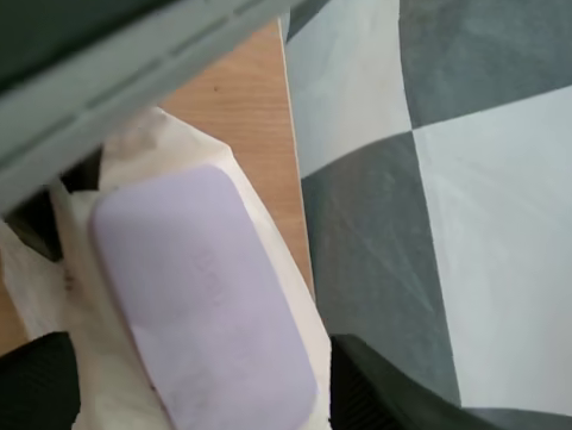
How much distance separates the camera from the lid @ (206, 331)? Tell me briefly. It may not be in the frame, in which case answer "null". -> Depth: 16.6cm.
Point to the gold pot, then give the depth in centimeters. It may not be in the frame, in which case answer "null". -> null
